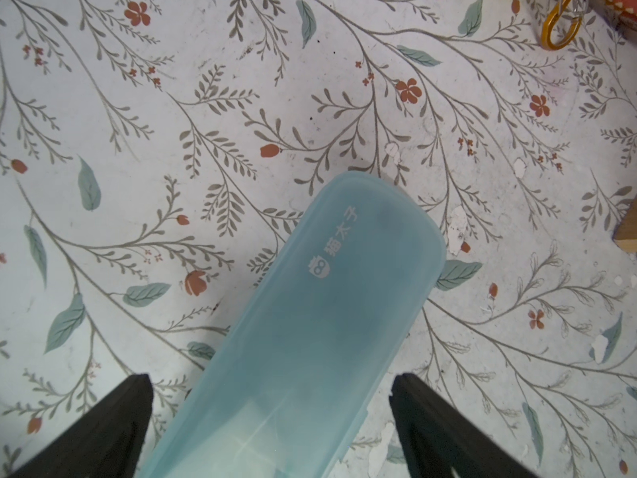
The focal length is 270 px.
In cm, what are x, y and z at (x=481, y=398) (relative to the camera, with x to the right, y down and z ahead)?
(9.1, 8.5, 16.9)

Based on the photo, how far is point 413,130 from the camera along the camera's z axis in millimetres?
168

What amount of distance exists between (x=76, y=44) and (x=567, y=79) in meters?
0.294

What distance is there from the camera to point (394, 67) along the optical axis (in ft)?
0.550

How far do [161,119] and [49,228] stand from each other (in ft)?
0.253

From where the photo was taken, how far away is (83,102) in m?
0.123

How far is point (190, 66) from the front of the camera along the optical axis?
0.451ft

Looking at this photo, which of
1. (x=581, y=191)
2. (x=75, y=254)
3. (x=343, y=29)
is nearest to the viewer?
(x=75, y=254)

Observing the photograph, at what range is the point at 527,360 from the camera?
178mm

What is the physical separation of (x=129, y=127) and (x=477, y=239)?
20.5 cm

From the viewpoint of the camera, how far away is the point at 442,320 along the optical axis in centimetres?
16.6

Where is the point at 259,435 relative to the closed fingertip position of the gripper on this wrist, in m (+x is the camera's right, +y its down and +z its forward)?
(-0.013, 0.034, 0.025)

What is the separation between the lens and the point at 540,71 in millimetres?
192

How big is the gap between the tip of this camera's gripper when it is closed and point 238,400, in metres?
0.038

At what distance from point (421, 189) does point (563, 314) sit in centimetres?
11.2

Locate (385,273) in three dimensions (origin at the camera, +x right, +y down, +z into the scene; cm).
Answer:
(3.2, 1.6, 13.9)

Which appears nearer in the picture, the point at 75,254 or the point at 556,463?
the point at 75,254

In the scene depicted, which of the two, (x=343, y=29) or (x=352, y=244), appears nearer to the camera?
(x=352, y=244)

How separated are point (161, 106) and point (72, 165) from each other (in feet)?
0.176

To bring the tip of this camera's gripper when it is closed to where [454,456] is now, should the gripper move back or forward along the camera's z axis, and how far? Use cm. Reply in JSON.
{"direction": "back", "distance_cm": 2.2}

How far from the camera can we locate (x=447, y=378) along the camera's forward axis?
165 mm

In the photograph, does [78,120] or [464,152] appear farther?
[464,152]

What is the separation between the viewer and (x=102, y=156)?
0.407 feet

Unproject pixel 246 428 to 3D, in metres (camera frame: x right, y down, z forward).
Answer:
(-0.033, 0.080, 0.118)

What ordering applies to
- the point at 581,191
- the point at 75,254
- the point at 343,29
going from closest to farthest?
the point at 75,254, the point at 343,29, the point at 581,191

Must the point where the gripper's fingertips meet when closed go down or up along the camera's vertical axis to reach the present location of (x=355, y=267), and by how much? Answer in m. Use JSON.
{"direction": "up", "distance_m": 0.037}

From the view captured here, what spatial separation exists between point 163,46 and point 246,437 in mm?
190
